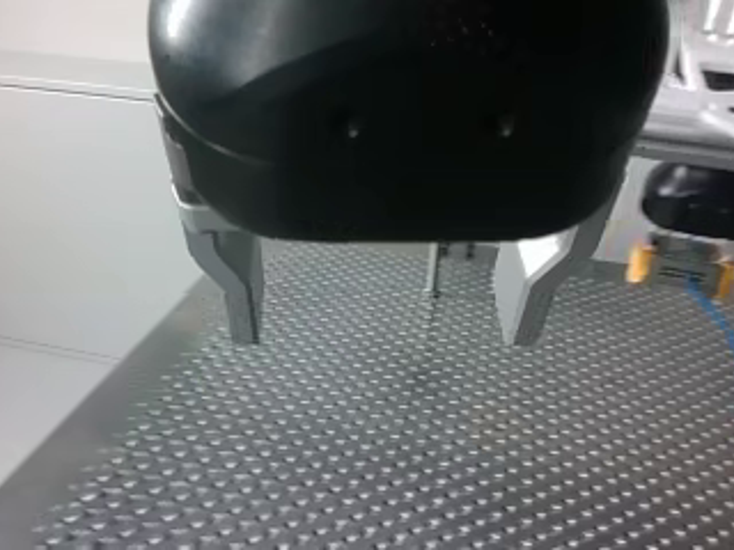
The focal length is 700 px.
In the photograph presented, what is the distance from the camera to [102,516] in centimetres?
45.1

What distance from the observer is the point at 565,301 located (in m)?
0.776

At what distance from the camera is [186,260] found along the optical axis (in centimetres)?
154.9

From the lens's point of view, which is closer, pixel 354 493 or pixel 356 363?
pixel 354 493

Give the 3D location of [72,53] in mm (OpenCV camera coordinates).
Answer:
(-707, -531, 1660)

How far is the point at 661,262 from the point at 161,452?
0.385 metres

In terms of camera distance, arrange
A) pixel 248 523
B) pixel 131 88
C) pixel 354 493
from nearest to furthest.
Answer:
pixel 248 523, pixel 354 493, pixel 131 88

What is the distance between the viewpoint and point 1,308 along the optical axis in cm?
174.3

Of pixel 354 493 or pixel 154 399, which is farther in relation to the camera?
pixel 154 399

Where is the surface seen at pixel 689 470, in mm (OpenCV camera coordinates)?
(242, 148, 537)

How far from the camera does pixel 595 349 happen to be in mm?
689

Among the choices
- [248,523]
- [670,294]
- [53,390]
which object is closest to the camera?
[248,523]

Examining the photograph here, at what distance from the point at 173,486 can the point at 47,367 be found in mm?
1435

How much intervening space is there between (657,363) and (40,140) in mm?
1341

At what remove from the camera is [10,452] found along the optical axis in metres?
1.463

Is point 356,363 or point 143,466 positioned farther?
point 356,363

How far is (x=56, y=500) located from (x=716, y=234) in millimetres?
477

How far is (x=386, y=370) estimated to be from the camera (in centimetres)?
63.1

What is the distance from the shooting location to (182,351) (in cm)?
63.4

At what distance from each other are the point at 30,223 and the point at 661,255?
1.488 m

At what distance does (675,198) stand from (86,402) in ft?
1.527

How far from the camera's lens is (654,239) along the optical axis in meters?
0.500

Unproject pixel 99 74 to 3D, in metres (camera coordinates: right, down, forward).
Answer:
(-0.583, -0.438, 1.511)
